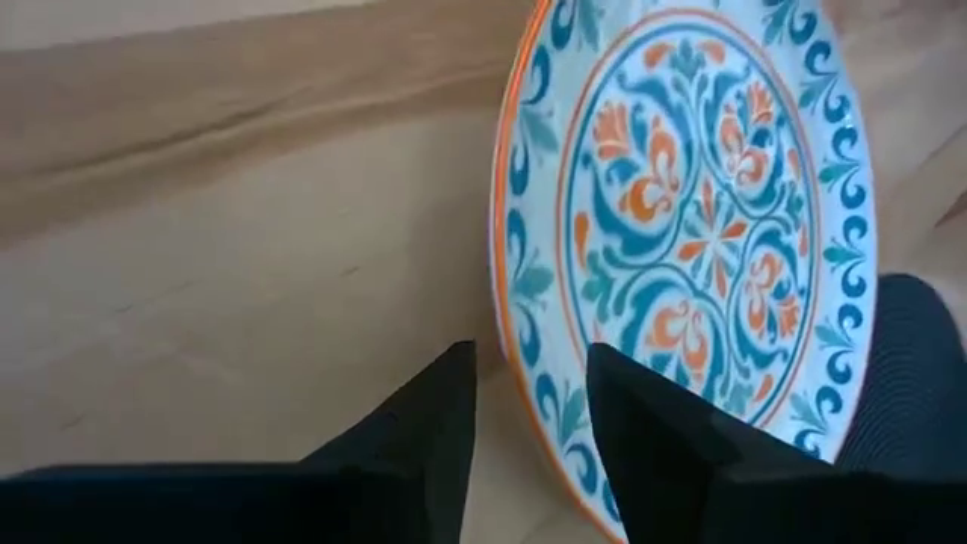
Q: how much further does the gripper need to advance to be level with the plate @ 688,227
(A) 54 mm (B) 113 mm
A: (A)
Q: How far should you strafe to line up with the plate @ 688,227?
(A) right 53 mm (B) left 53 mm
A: (A)
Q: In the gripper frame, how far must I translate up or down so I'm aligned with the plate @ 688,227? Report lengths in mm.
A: Up 17 mm
